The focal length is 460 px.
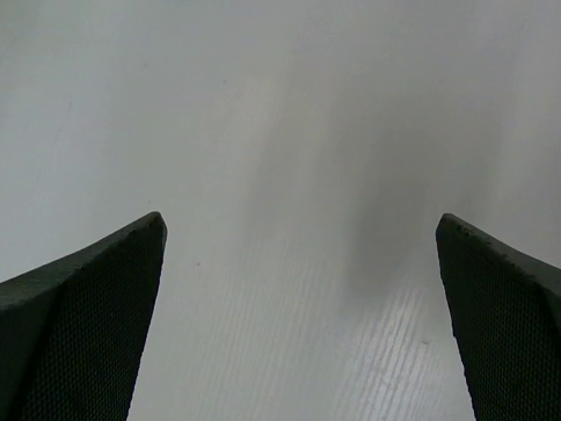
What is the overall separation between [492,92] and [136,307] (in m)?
0.287

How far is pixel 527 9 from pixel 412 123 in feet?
0.372

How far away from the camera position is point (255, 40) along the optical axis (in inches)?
15.65

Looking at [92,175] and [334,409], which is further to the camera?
[92,175]

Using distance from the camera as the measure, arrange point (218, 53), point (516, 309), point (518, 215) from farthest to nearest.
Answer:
point (218, 53)
point (518, 215)
point (516, 309)

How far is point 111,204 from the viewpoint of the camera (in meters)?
0.409

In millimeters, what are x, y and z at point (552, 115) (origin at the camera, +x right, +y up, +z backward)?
(177, 62, -296)

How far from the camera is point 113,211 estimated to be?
40.6 cm

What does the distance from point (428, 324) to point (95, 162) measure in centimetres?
31.8

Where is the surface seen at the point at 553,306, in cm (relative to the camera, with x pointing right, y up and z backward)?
(4.8, -1.7, -8.0)

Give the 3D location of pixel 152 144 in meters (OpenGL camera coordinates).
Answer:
(-0.113, 0.058, -0.408)

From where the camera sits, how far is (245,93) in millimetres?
386

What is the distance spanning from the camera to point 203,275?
1.175 feet

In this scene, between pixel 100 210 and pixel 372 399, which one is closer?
pixel 372 399

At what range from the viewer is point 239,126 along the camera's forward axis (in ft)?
1.244

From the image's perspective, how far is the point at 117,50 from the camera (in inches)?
17.84

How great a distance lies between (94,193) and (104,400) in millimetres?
348

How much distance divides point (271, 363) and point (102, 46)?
13.61 inches

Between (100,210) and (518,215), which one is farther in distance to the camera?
(100,210)

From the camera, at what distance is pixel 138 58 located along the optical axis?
441mm

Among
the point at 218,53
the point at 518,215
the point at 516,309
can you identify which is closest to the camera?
the point at 516,309

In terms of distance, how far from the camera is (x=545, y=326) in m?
0.082

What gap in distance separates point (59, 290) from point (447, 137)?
28.6 centimetres
